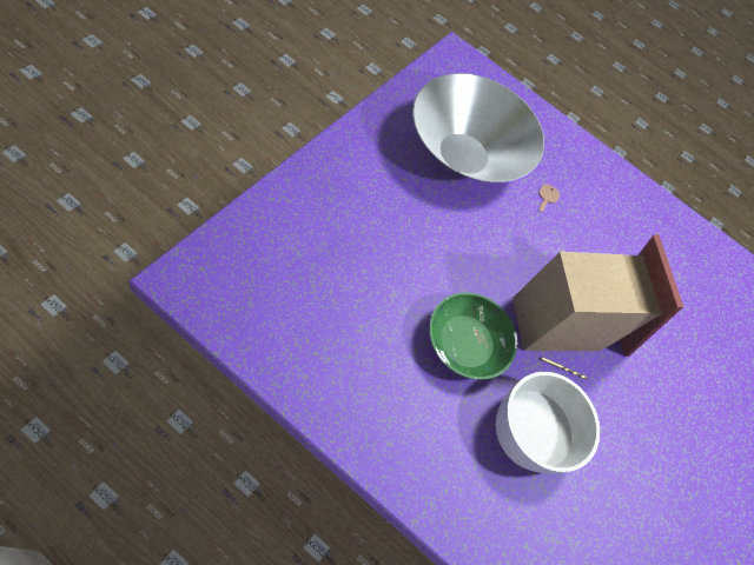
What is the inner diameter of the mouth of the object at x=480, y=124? about 0.177 metres
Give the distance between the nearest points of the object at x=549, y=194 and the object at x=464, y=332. about 0.184 metres
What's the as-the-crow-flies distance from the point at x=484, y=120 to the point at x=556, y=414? about 0.410 metres
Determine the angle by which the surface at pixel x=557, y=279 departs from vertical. about 0°
